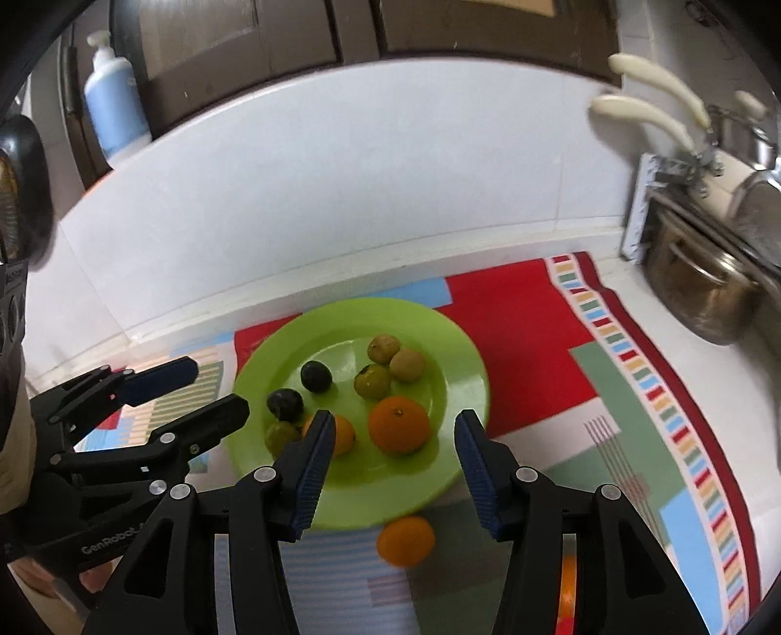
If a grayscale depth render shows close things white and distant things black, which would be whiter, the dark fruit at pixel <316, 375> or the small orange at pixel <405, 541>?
The small orange.
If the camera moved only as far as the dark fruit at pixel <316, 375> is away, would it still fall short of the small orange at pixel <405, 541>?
No.
